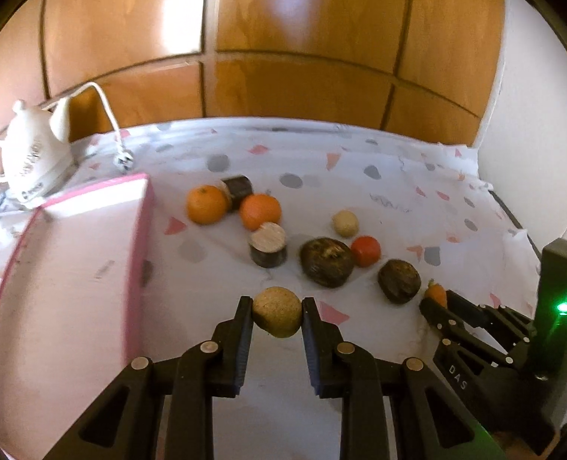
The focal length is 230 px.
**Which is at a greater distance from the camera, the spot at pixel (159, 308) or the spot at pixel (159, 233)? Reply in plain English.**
For the spot at pixel (159, 308) versus the spot at pixel (159, 233), the deeper object is the spot at pixel (159, 233).

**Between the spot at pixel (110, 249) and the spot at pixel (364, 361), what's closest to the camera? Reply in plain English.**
For the spot at pixel (110, 249) versus the spot at pixel (364, 361), closer to the camera is the spot at pixel (364, 361).

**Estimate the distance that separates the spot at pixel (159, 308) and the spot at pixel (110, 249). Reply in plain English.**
The spot at pixel (159, 308) and the spot at pixel (110, 249) are 90 mm apart.

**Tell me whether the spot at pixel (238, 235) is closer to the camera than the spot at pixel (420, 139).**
Yes.

